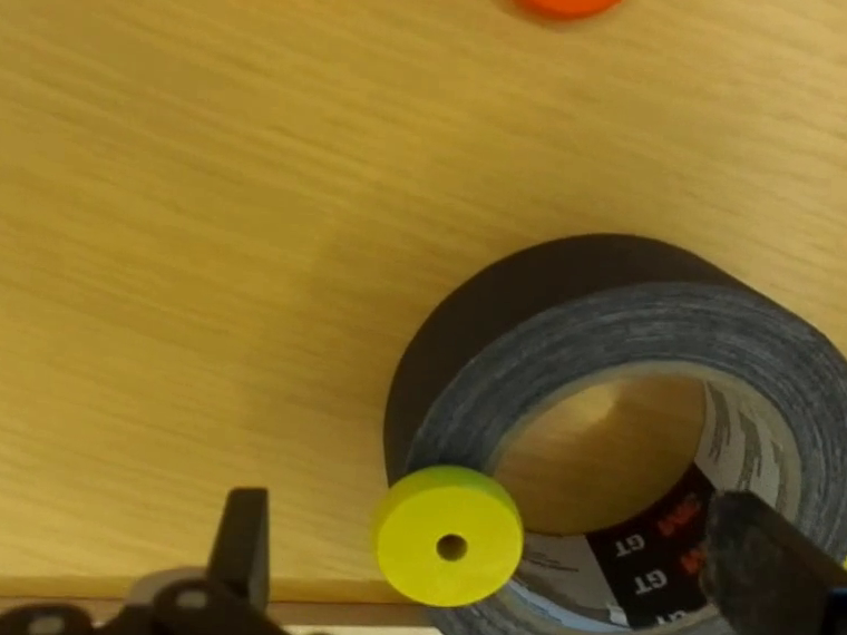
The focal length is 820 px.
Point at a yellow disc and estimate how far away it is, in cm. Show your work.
Pixel: (448, 536)
Endpoints: (373, 536), (523, 536)
Apparent size = 523 − 373 = 150 px
True size ≈ 3.6 cm
Depth = focal length × true size / apparent size = 820 × 3.6 / 150 = 19.7 cm
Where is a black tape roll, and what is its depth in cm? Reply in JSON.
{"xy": [602, 308], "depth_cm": 18.3}
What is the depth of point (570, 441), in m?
0.25
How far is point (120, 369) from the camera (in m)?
0.24
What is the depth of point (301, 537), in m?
0.26
